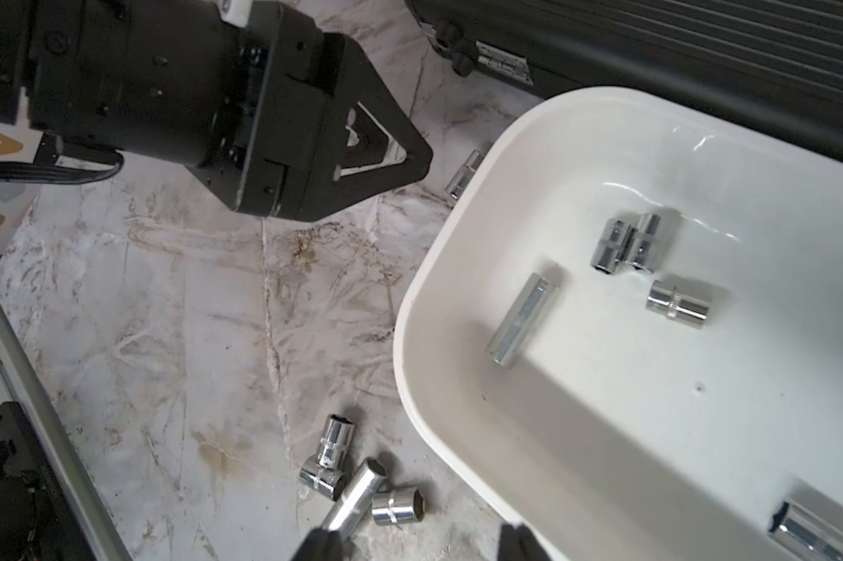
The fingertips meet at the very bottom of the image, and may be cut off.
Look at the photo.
Relative to the jaws, the side-to-side position of the short socket @ column 400, row 507 is 0.5 in to the left.
In the pointing direction, the distance still to close between the jaws and the short socket @ column 400, row 507 is 4.6 in.
